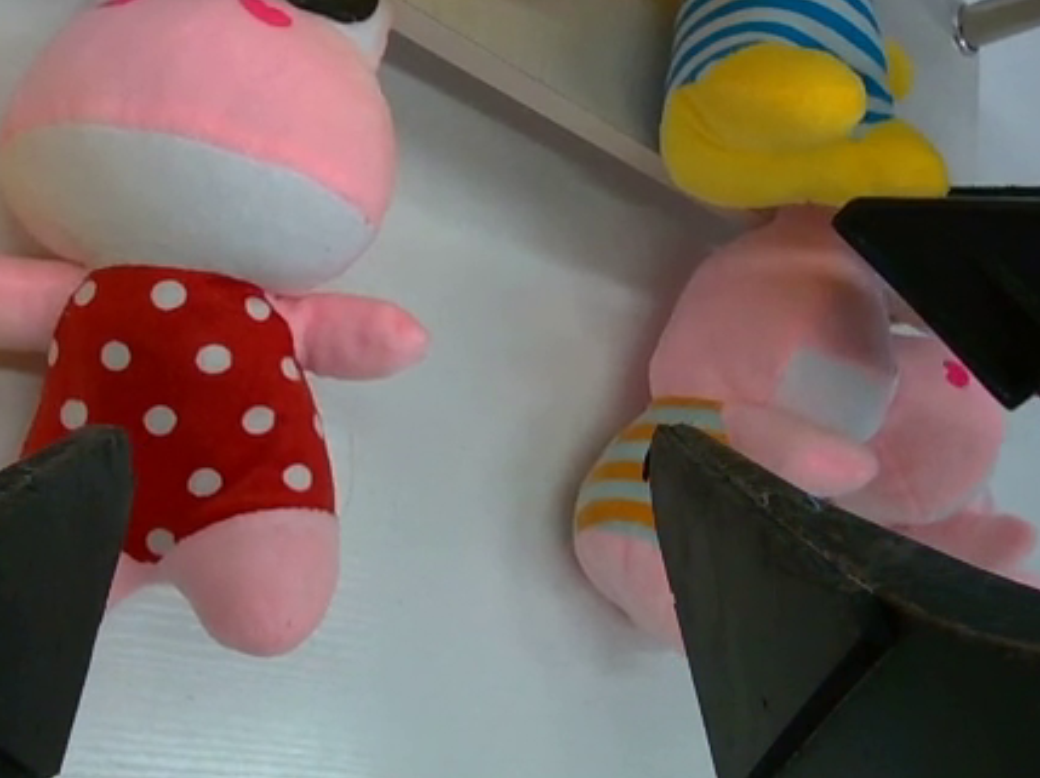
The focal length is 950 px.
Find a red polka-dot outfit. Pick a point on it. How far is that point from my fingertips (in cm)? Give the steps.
Where the fingertips would meet: pixel (388, 444), depth ≈ 14.9 cm
Red polka-dot outfit: pixel (180, 357), depth ≈ 23.3 cm
Forward = object depth - fingertip depth = 23.3 - 14.9 = 8.4 cm
Right of the fingertips ≈ -5.4 cm
Down from the fingertips ≈ -1.2 cm
Distance = sqrt(forward^2 + right^2 + down^2) = sqrt(8.4^2 + (-5.4)^2 + (-1.2)^2) = 10.1 cm
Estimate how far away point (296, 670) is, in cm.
31.8
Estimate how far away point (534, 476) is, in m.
0.389
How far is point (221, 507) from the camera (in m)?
0.232
